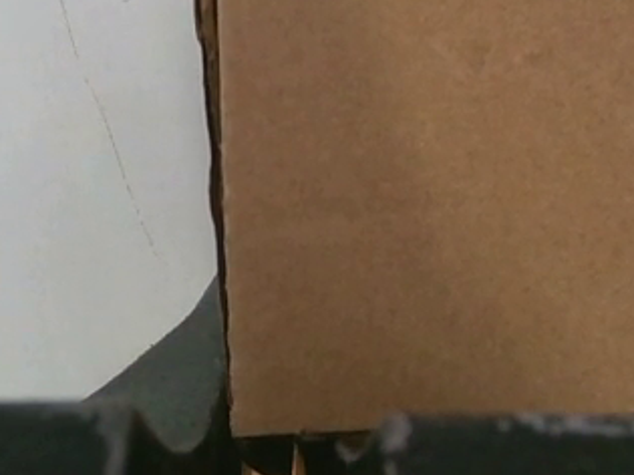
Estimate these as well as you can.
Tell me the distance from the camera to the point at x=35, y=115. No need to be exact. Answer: 27 cm
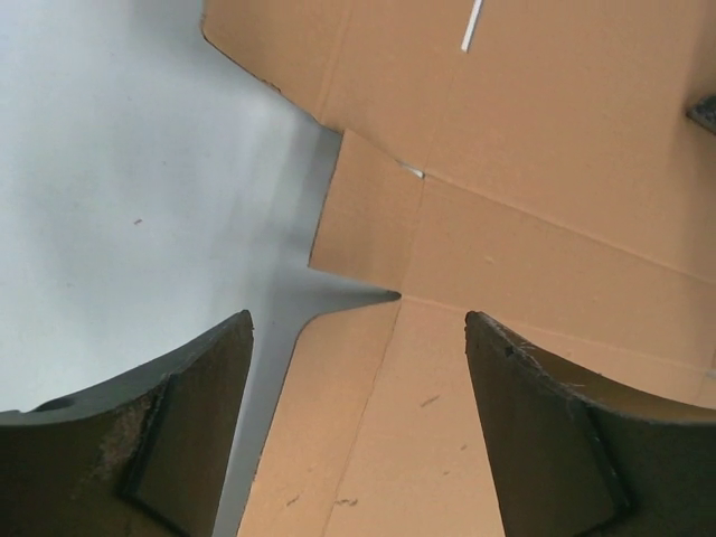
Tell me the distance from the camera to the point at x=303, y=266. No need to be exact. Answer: 20 cm
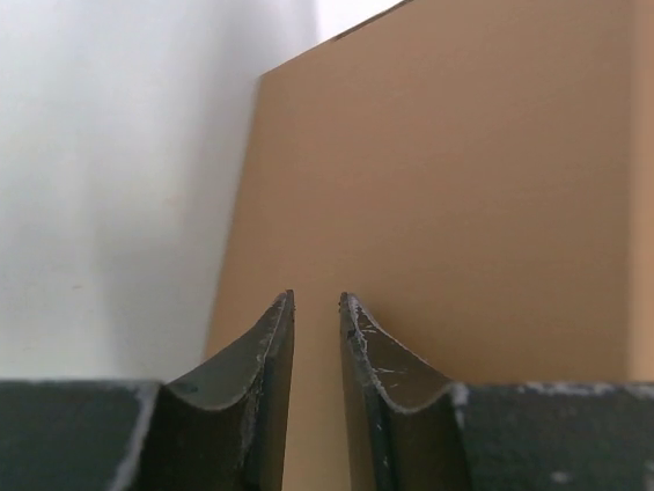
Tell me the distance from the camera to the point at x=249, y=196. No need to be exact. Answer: 22 cm
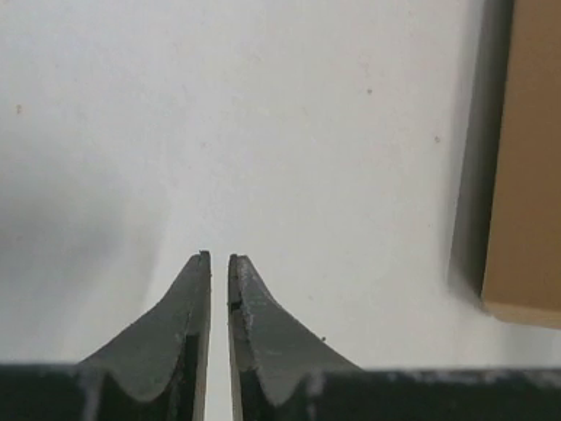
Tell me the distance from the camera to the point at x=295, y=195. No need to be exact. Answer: 22 cm
